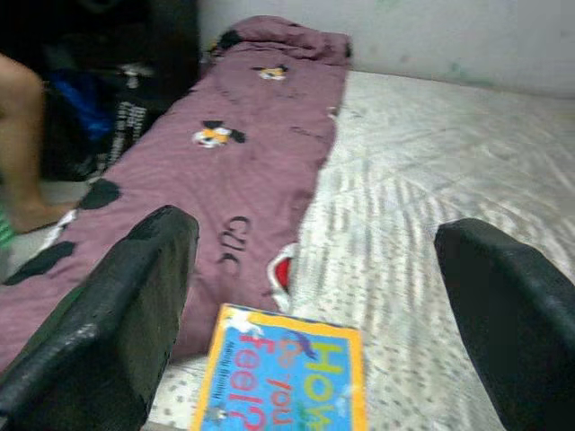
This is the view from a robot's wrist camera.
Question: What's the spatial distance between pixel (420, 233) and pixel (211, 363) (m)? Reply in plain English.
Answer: Between pixel (420, 233) and pixel (211, 363), the distance is 0.432 m.

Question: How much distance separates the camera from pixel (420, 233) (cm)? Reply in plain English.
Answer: Relative to the camera, pixel (420, 233) sits at a depth of 66.6 cm.

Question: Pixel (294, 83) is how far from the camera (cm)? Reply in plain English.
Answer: Pixel (294, 83) sits 114.1 cm from the camera.

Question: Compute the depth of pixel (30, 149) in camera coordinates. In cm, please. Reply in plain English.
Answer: The range from the camera to pixel (30, 149) is 98.8 cm.

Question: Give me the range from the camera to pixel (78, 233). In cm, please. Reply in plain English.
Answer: The z-distance from the camera to pixel (78, 233) is 57.5 cm.

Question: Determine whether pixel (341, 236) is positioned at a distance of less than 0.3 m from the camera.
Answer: No

